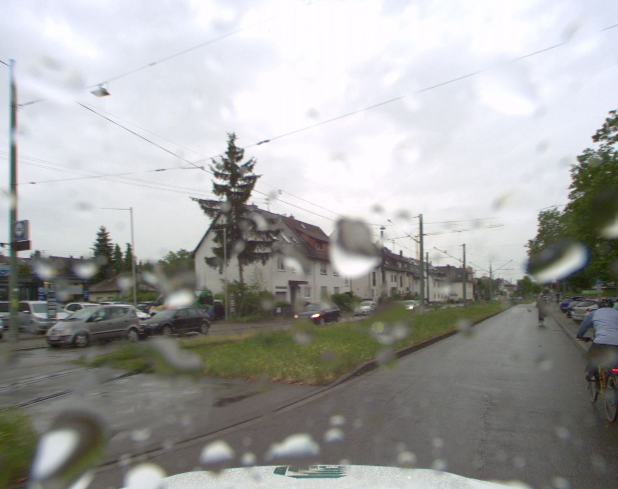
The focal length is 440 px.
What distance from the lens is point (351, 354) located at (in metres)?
9.57

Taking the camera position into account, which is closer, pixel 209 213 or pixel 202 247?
pixel 209 213

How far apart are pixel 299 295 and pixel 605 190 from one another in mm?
28774

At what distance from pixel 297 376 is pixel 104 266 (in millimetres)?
61929

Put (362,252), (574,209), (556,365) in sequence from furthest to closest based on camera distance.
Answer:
1. (362,252)
2. (574,209)
3. (556,365)

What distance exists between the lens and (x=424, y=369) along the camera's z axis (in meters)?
8.92

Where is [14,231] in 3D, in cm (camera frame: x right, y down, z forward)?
(-1230, -48, 1832)

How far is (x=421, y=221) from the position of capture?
97.6 feet

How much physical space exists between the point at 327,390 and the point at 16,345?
1532 centimetres

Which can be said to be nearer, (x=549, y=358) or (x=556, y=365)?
(x=556, y=365)

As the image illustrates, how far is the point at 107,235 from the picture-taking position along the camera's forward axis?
64095 millimetres

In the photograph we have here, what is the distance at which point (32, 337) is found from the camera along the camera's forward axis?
64.0 feet

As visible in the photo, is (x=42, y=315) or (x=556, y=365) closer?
(x=556, y=365)

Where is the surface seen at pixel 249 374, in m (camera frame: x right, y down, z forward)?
(-1.16, 2.50, 8.26)

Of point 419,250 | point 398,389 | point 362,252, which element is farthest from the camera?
point 362,252

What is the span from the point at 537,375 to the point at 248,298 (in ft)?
88.6

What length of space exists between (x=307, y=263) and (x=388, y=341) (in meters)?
37.9

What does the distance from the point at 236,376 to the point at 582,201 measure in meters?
32.5

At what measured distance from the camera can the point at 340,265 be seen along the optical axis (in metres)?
58.0

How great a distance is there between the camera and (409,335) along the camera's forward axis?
14.1m

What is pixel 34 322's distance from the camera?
20828 mm

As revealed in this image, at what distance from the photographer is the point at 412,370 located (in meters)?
8.77

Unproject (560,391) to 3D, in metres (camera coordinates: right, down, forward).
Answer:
(4.28, 2.47, 7.24)
